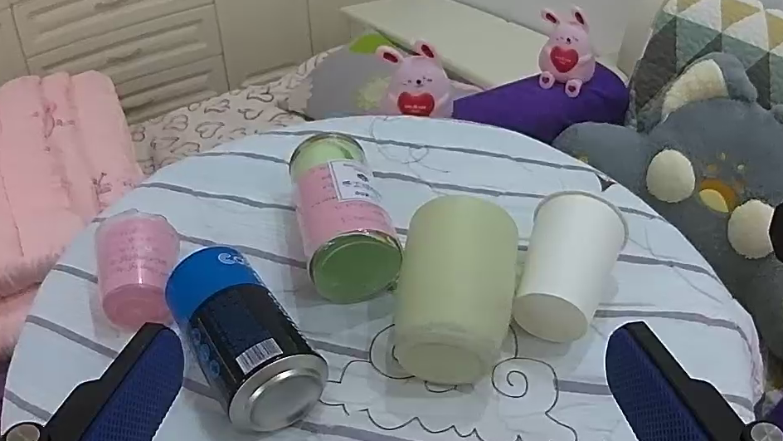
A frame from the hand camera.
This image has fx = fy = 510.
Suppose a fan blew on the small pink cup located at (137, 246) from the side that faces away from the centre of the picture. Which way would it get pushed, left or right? right
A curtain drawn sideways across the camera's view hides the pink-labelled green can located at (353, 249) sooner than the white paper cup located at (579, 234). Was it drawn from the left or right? left
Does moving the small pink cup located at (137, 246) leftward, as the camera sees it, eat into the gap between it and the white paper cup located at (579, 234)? no
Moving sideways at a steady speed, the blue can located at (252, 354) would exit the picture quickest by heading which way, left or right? left
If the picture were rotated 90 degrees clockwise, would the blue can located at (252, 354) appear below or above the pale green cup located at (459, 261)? above
